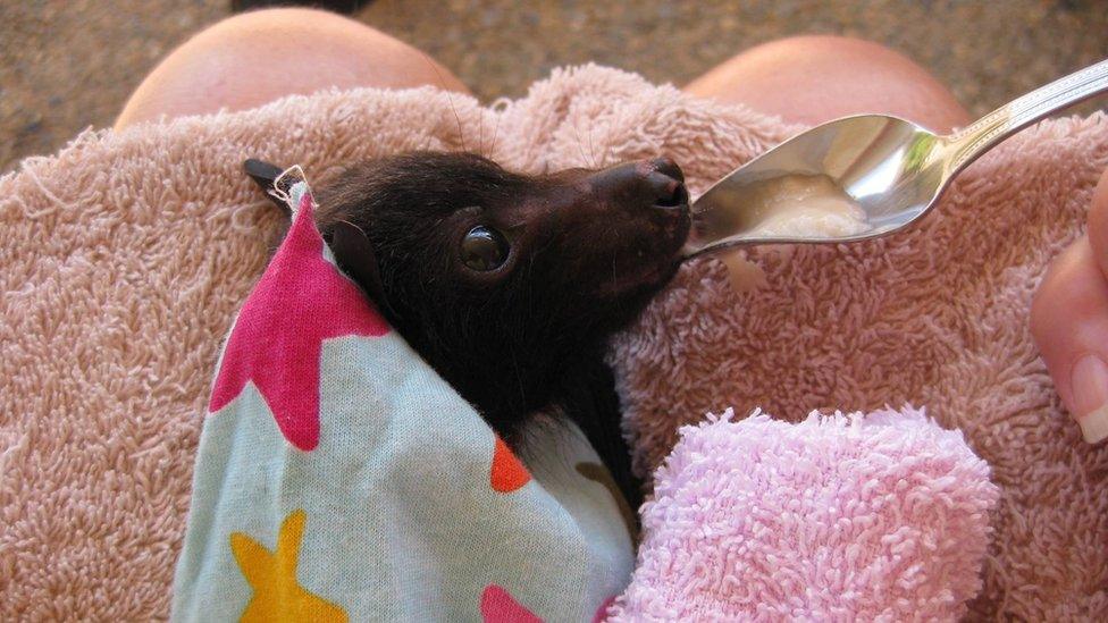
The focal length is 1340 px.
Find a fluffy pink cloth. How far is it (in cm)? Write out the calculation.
Position in the image: (812, 524)
Opposite edges: (641, 541), (992, 504)
Size in pixels = √((992 − 641)² + (541 − 504)²) = 353 px
Actual size ≈ 6.5 cm
Depth = focal length × actual size / size in pixels = 1340 × 6.5 / 353 = 24.7 cm
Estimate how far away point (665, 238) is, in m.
0.27
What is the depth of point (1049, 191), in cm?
28.1
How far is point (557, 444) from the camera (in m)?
0.29
